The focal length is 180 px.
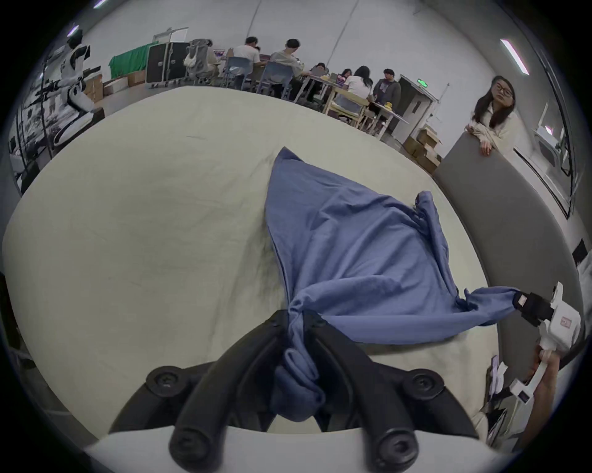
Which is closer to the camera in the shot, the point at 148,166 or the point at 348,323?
the point at 348,323

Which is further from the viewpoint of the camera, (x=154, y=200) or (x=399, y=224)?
(x=399, y=224)

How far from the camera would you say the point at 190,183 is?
26.7cm

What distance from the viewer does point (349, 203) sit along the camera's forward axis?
0.349m

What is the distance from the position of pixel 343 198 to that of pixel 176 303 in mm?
345

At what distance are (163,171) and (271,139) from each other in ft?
1.021

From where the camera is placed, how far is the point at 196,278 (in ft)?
0.613

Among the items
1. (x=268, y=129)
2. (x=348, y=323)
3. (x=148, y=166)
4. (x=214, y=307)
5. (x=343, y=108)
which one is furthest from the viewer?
(x=343, y=108)

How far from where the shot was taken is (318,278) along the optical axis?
23.3 cm

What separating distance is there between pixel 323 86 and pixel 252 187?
4.538 m

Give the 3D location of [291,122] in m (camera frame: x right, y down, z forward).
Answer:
(-0.020, -0.461, 0.607)

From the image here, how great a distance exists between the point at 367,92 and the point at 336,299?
9.365 ft

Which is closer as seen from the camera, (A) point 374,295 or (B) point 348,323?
(B) point 348,323

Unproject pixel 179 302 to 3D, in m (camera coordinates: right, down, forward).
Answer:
(-0.133, 0.075, 0.163)

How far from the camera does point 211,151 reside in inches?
13.36

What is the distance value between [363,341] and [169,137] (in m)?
0.573

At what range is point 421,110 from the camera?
3.901m

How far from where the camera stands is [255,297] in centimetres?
20.0

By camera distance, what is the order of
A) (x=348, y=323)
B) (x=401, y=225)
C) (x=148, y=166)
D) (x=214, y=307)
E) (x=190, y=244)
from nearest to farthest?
(x=348, y=323)
(x=214, y=307)
(x=190, y=244)
(x=148, y=166)
(x=401, y=225)

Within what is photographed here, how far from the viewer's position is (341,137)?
0.694 metres

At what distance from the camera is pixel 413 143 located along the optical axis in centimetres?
415.3

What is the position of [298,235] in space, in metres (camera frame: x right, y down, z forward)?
(0.004, -0.004, 0.270)

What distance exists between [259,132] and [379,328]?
0.554 metres
